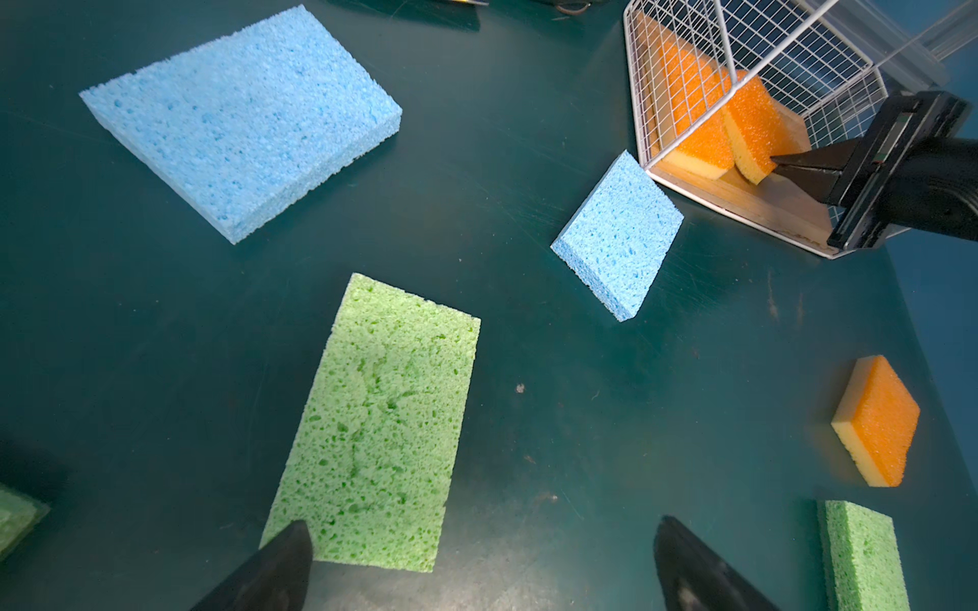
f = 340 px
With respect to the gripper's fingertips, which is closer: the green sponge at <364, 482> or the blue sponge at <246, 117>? the green sponge
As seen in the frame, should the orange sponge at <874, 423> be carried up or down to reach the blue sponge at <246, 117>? up
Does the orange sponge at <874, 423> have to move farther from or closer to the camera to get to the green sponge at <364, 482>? closer
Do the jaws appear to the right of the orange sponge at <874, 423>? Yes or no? no
